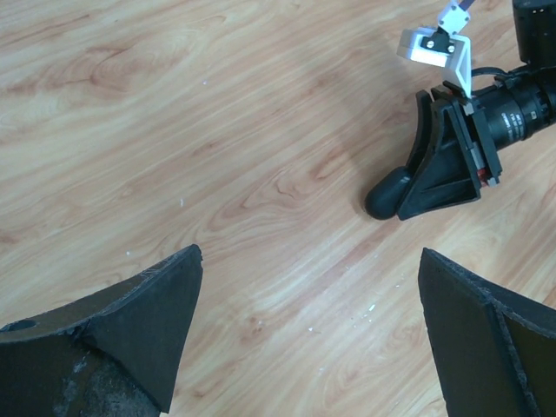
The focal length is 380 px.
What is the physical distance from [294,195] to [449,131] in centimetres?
16.1

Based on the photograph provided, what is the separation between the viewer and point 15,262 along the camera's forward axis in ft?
1.069

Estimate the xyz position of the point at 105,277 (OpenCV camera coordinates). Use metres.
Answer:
(-0.149, 0.060, 0.339)

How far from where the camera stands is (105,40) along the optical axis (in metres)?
0.375

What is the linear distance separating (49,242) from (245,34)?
280 millimetres

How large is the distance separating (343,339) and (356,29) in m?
0.356

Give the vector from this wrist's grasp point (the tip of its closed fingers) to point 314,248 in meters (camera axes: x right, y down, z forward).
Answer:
(0.026, 0.022, 0.237)

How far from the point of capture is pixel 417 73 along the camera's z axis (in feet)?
1.495

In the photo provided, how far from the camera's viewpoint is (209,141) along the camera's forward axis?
0.381 meters

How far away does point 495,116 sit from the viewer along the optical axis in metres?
0.315

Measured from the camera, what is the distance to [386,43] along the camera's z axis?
453 mm

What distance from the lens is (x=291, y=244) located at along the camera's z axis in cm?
38.1

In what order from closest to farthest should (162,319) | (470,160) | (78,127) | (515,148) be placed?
(162,319), (470,160), (78,127), (515,148)

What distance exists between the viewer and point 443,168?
33.9 centimetres

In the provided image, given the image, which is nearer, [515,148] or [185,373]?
[185,373]

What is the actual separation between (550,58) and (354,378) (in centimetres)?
34.1

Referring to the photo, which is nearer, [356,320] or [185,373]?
[185,373]

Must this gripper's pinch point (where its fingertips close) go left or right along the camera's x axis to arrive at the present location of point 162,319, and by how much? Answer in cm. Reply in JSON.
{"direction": "left", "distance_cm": 4.6}

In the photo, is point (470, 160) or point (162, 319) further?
point (470, 160)

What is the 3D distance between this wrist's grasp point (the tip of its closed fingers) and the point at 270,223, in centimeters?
23.2

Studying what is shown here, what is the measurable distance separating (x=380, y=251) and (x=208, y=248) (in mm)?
180

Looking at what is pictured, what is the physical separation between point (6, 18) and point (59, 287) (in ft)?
0.804

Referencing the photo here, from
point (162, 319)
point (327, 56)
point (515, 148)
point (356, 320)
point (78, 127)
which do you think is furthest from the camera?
point (515, 148)

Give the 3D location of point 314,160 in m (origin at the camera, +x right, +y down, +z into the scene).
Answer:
(0.039, -0.052, 0.403)

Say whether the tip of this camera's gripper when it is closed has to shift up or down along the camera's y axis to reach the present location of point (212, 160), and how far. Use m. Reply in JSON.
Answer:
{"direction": "up", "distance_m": 0.066}

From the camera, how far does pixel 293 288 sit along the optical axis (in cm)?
37.3

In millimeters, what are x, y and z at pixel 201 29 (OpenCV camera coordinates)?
(-79, -186, 400)
